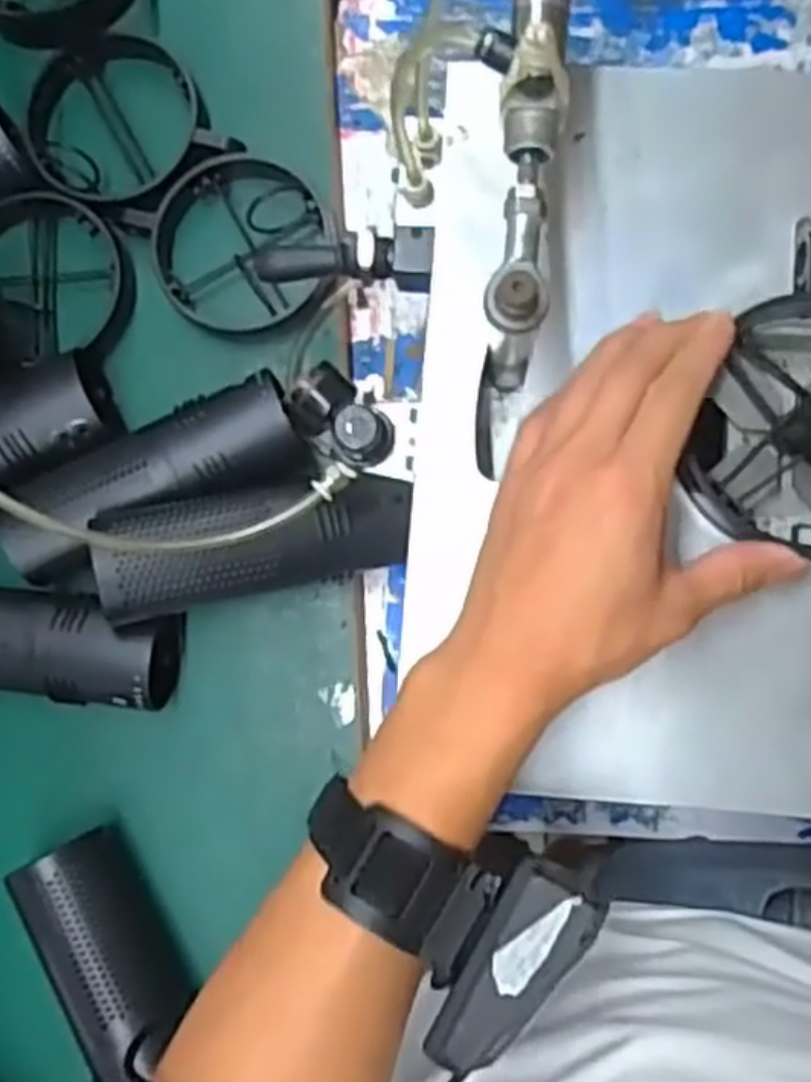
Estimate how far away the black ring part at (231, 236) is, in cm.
56.6
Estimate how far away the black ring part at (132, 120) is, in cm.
57.4
